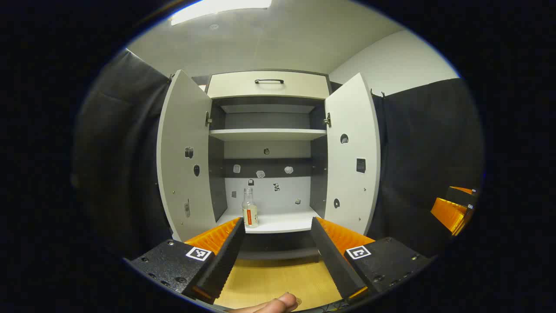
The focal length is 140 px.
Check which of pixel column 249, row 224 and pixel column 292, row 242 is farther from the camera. pixel column 292, row 242
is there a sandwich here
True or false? False.
